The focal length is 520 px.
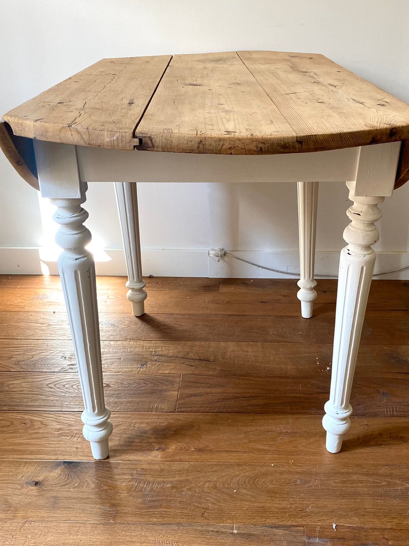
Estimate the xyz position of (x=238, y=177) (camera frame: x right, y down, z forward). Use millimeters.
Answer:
(58, -164, 900)

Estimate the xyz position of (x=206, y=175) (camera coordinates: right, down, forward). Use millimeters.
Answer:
(4, -167, 899)

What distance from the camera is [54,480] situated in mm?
1087

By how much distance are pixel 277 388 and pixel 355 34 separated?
1100mm

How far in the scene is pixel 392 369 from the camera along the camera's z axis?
141 centimetres

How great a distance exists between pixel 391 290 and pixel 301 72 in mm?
912

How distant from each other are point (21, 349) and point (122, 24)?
3.38 feet

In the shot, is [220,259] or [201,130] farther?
[220,259]

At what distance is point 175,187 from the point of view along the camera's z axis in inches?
72.2

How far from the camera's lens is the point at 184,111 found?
35.4 inches

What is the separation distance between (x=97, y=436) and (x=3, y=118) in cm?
65

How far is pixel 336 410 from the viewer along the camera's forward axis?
109cm

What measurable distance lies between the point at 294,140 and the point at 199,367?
85 centimetres

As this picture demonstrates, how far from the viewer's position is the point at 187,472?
110cm

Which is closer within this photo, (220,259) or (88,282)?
(88,282)

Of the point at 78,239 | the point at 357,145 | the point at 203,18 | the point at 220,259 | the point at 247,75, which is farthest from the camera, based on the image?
the point at 220,259

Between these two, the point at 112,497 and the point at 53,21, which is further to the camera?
the point at 53,21

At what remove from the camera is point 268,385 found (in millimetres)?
1370

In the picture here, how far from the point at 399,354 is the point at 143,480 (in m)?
0.82

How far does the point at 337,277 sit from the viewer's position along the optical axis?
1993mm

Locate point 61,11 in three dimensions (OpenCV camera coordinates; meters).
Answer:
(-0.43, -0.79, 1.64)

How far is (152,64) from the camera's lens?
1.42 meters

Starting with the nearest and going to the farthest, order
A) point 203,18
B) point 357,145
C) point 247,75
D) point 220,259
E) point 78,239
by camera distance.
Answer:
point 357,145 < point 78,239 < point 247,75 < point 203,18 < point 220,259
